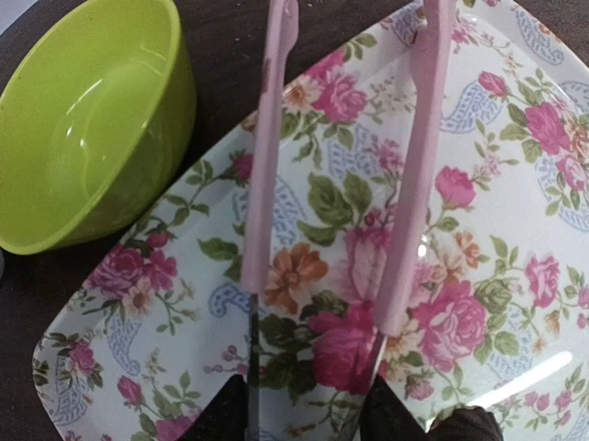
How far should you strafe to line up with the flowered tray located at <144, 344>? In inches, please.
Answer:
left by 2.6 in
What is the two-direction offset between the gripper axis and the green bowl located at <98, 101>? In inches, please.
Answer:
left by 4.2 in, up by 3.7 in
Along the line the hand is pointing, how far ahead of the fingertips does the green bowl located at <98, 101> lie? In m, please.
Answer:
0.077 m
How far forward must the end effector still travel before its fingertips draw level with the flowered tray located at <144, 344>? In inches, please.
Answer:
0.7 in
